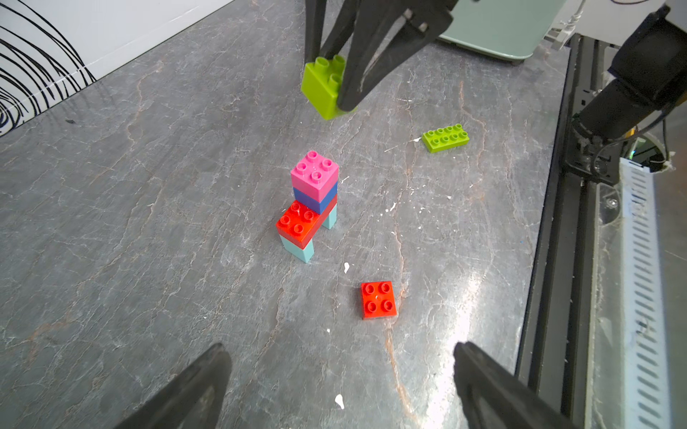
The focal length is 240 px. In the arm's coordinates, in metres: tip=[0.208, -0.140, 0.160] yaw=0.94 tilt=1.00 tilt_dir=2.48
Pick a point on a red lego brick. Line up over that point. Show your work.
Red lego brick: at (378, 291)
Going straight down, the gripper lands at: (335, 360)
Offset right in the picture ≈ 0.043 m
Offset up in the picture ≈ 0.057 m
Picture right, in the arm's axes = (cos(yaw), sin(yaw)) = (cos(0.94), sin(0.94)) = (0.590, 0.808)
Picture up, in the arm's axes = (-sin(yaw), cos(yaw)) = (-0.808, 0.590)
Move = offset right · picture right + offset up · picture up = 0.043 · (0.590, 0.808) + 0.057 · (-0.808, 0.590) = (-0.021, 0.068) m
Target = tip + move = (0.208, -0.140) + (-0.021, 0.068) = (0.187, -0.072) m
Distance to move = √((-0.021)² + 0.068²) = 0.071 m
Lined up before the move (within 0.02 m)? 0.071 ≥ 0.02, so no
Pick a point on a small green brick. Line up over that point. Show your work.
Small green brick: at (442, 139)
Going straight down, the gripper lands at: (335, 360)
Offset right in the picture ≈ 0.156 m
Offset up in the picture ≈ 0.266 m
Picture right, in the arm's axes = (cos(yaw), sin(yaw)) = (cos(0.94), sin(0.94)) = (0.590, 0.808)
Picture up, in the arm's axes = (-sin(yaw), cos(yaw)) = (-0.808, 0.590)
Move = offset right · picture right + offset up · picture up = 0.156 · (0.590, 0.808) + 0.266 · (-0.808, 0.590) = (-0.123, 0.283) m
Target = tip + move = (0.208, -0.140) + (-0.123, 0.283) = (0.085, 0.143) m
Distance to move = √((-0.123)² + 0.283²) = 0.309 m
Lined up before the move (within 0.02 m)? 0.309 ≥ 0.02, so no
